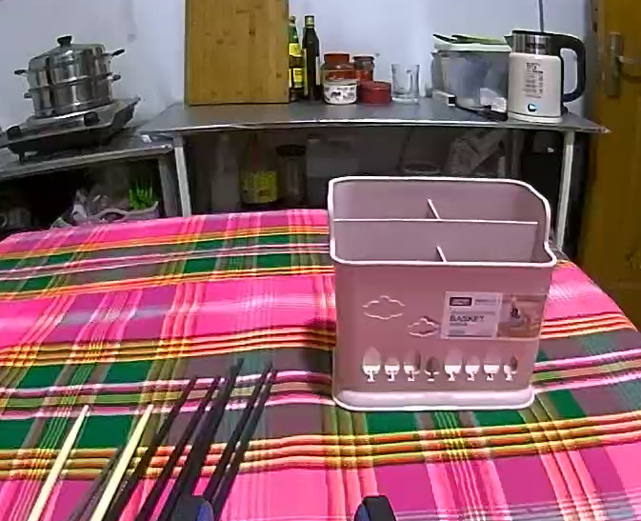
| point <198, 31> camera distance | 1.70 metres |
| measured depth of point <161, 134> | 1.39 metres |
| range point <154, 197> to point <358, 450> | 1.24 metres |
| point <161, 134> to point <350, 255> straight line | 1.12 metres |
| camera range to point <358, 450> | 0.36 metres |
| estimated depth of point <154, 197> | 1.48 metres |
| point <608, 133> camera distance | 1.42 metres |
